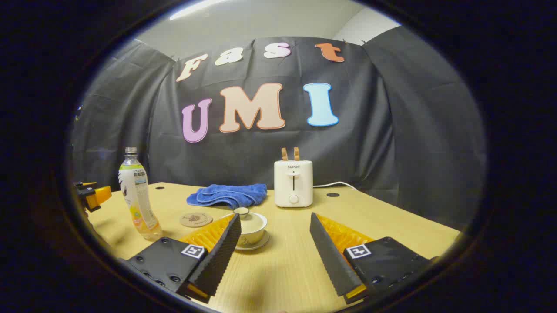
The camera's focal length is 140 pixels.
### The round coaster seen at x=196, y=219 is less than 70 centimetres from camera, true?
yep

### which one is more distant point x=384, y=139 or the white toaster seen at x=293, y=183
point x=384, y=139

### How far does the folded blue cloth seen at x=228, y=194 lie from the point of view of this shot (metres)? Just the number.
0.456

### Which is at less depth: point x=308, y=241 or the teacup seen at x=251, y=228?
teacup seen at x=251, y=228

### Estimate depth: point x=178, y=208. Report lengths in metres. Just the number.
0.390

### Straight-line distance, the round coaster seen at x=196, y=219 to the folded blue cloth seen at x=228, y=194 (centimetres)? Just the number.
16.3

